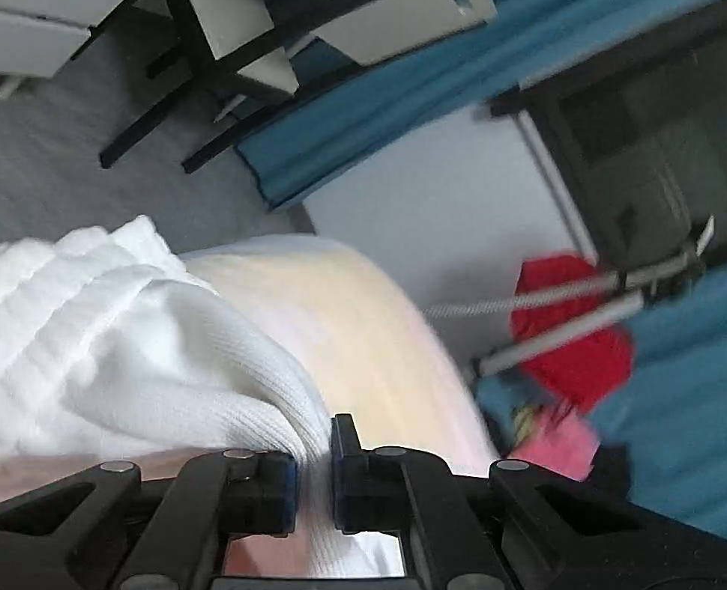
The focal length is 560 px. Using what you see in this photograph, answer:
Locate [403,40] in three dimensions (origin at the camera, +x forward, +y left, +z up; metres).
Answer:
(1.282, -0.109, 0.626)

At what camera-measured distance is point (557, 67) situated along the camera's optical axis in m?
1.774

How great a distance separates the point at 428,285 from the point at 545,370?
589mm

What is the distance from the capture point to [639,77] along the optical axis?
5.581 ft

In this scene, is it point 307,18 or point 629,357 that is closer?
point 307,18

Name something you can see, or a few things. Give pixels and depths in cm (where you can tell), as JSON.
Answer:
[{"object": "elastic waistband", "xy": [70, 340]}, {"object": "black-legged chair", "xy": [283, 32], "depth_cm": 109.3}]

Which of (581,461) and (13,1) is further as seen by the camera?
(581,461)

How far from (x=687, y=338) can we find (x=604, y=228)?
466mm

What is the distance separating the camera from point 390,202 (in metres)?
1.941

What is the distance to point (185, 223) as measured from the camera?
1.500 m

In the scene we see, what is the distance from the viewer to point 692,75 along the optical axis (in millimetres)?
1627

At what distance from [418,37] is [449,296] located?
0.900 m

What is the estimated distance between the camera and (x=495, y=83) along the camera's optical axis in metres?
1.659

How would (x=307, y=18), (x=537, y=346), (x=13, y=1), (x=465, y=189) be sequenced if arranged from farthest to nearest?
(x=465, y=189) → (x=537, y=346) → (x=307, y=18) → (x=13, y=1)

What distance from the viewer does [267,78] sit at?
1318mm

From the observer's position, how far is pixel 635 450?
1698 millimetres

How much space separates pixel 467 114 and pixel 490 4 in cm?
65.2

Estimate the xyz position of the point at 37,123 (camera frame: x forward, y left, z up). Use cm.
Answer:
(112.1, 76.4, 41.3)
